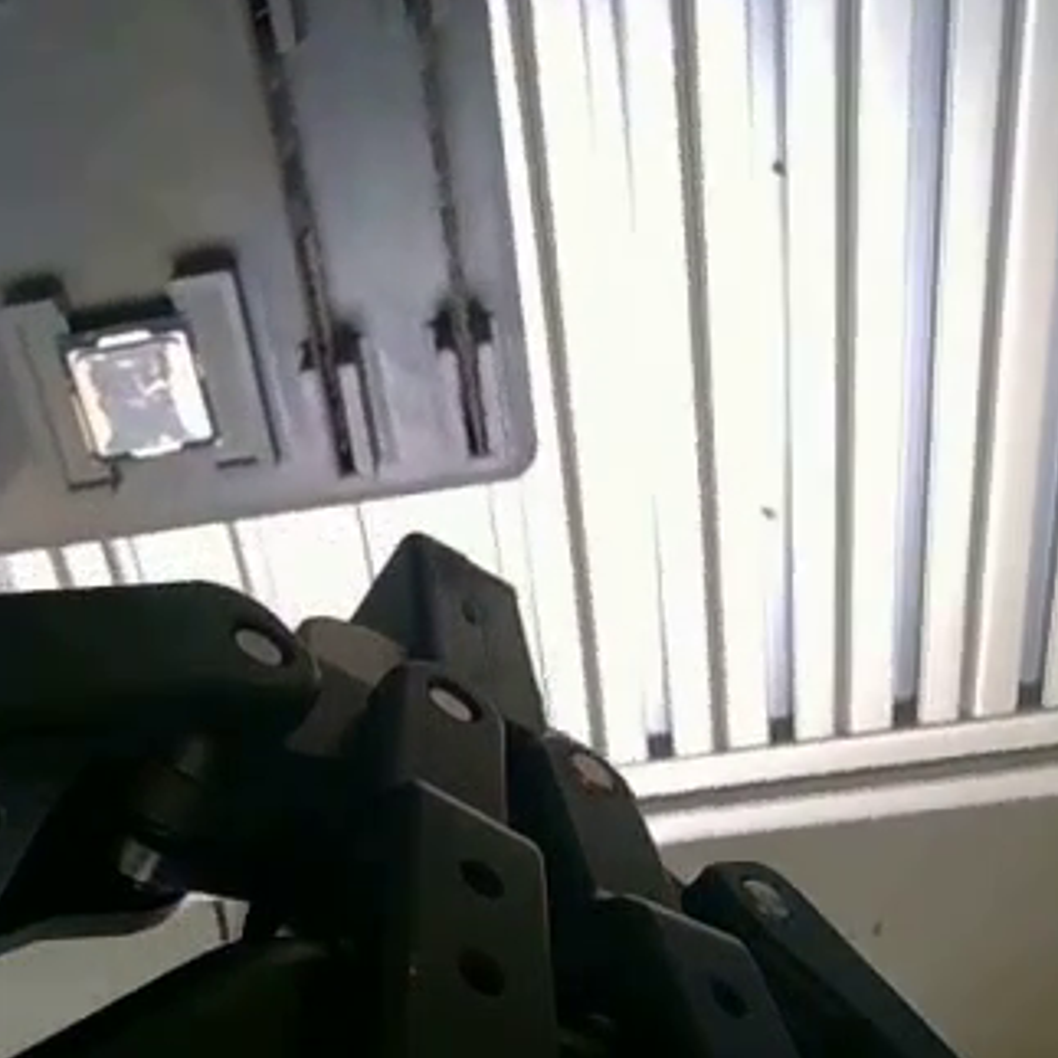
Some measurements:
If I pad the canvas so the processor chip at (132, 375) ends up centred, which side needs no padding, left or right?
right
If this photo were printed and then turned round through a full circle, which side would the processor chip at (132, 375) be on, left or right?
left
